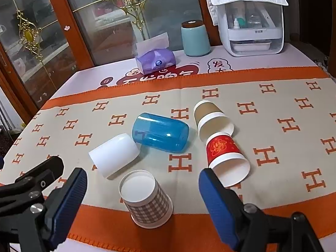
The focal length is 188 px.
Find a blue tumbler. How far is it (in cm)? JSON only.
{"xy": [160, 132], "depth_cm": 36.0}
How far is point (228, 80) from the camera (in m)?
0.513
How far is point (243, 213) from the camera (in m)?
0.074
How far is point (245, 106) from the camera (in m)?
0.409
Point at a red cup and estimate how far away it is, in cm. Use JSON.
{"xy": [226, 157], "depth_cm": 25.1}
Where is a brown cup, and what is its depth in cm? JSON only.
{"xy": [212, 119], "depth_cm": 32.3}
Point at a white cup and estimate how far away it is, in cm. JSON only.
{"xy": [114, 155], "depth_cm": 35.3}
